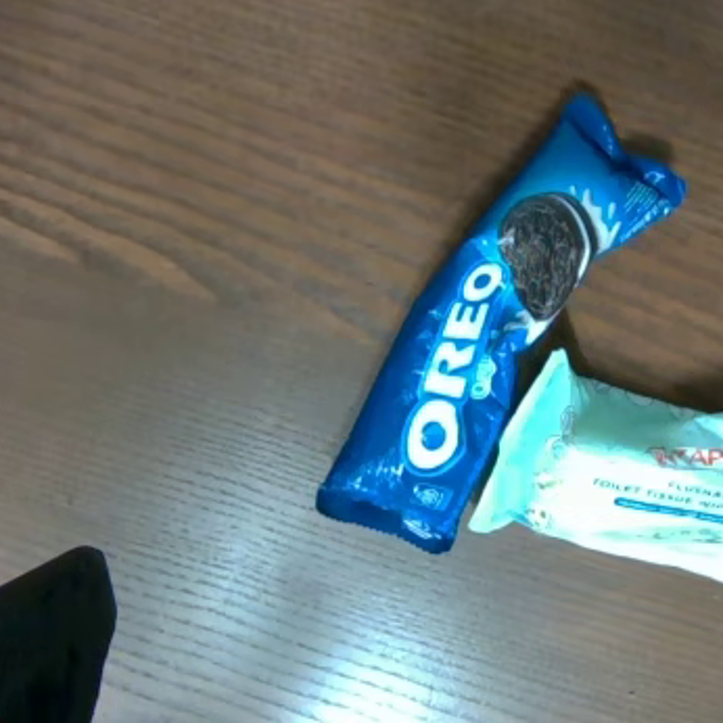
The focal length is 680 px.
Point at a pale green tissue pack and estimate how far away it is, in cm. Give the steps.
Location: (632, 475)
Edges: (618, 554), (656, 402)
Size in the image = sqrt((656 - 618)^2 + (554 - 402)^2) = 157 px
Physical size: about 6.4 cm
Depth = focal length * physical size / size in the image = 680 * 6.4 / 157 = 27.7 cm
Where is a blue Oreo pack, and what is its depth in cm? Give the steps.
Location: (590, 193)
Edges: (365, 526), (620, 143)
Size in the image = sqrt((620 - 365)^2 + (526 - 143)^2) = 460 px
Physical size: about 18.8 cm
Depth = focal length * physical size / size in the image = 680 * 18.8 / 460 = 27.8 cm
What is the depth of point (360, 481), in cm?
27.6
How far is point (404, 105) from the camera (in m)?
0.287
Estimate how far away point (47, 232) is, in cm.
28.8
